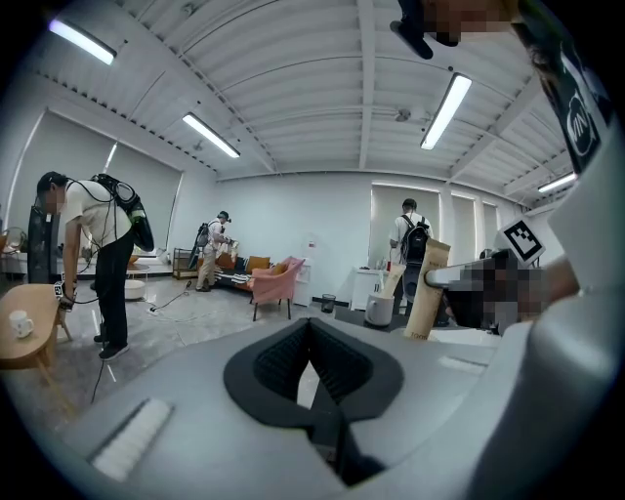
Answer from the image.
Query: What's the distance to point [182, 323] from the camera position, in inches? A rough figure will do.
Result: That's 51in.
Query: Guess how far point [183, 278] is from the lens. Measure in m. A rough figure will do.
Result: Depth: 2.82m.
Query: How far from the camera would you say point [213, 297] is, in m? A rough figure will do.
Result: Close to 2.28m.
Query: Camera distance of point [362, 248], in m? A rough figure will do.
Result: Roughly 2.92m from the viewpoint.
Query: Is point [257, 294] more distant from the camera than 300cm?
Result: No
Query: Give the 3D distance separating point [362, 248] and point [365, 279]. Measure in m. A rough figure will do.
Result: ~0.81m
